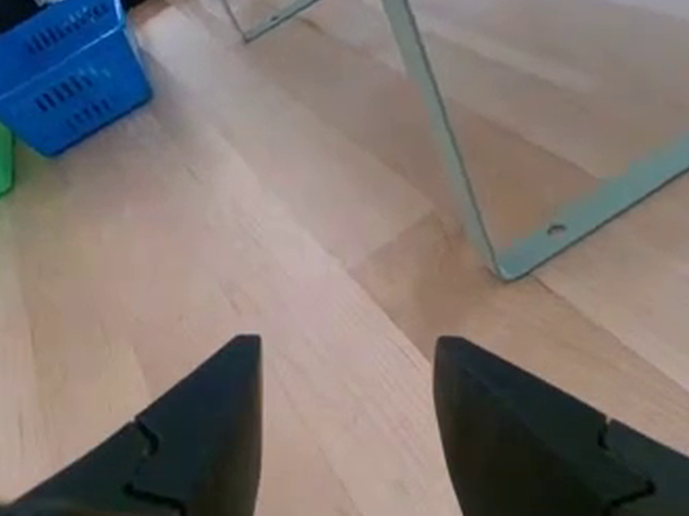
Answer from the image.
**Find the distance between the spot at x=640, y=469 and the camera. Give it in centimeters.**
6.6

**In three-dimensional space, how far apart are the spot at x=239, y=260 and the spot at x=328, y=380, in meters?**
0.089

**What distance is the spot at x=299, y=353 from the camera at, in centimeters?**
25.4

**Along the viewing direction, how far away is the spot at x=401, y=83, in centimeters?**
35.9

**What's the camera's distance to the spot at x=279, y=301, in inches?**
10.9

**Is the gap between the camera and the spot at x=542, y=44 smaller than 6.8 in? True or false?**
false

